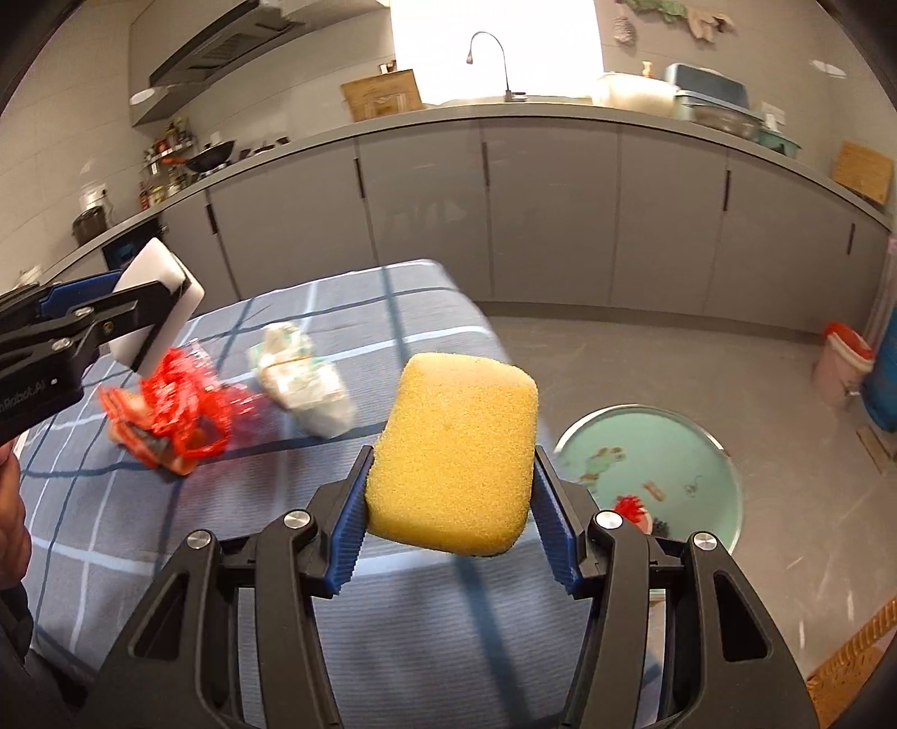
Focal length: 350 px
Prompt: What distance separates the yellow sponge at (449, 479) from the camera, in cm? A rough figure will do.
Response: It's 10 cm away.

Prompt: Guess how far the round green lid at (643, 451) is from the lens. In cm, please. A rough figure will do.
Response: Roughly 38 cm from the viewpoint.

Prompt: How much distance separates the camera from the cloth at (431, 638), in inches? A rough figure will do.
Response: I'd estimate 5 in.

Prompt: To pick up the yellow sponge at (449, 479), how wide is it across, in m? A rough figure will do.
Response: I'd say 0.05 m.

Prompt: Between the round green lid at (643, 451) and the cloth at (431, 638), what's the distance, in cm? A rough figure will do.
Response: roughly 36 cm

